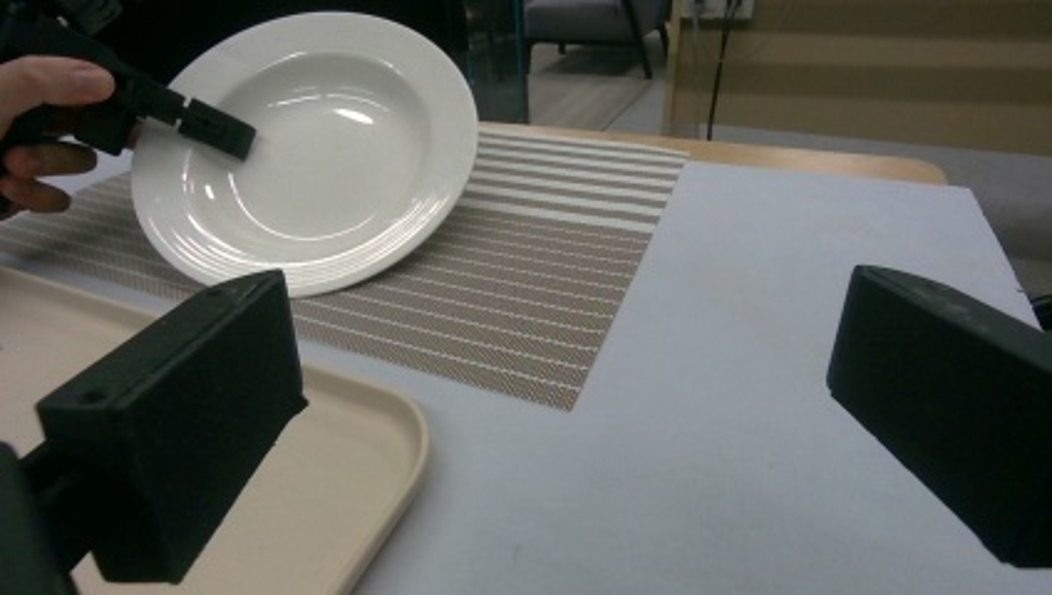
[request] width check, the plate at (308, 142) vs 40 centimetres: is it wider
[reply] No.
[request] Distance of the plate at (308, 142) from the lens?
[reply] It's 35.6 centimetres away.
